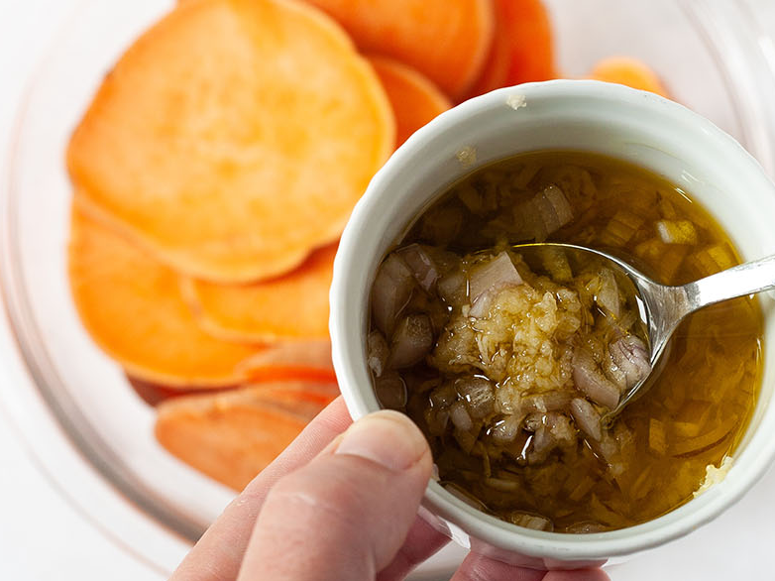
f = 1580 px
The real-world distance between the orange sweet potato slice at 233,134 and the small white bowl at 611,138 is approximately 13.8cm.
The real width of the bowl rim is roughly 8.3cm.
From the image, the width of the orange sweet potato slice at 233,134 is estimated at 7.2cm.
Width-wise, the small white bowl at 611,138 comes in at 8.6cm.
